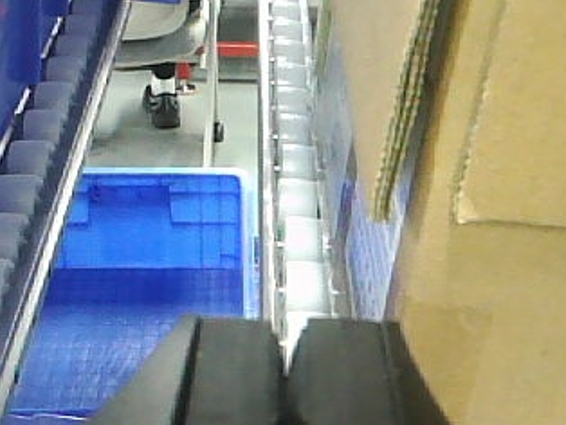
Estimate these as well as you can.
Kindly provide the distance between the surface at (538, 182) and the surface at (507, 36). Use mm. About 36 millimetres
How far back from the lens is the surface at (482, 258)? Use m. About 0.226 metres
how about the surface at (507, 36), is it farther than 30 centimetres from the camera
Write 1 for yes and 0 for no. 0
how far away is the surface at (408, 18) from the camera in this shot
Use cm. About 22.0 centimetres
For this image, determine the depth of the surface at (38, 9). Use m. About 0.528 metres
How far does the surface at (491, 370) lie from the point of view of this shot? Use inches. About 9.8 inches
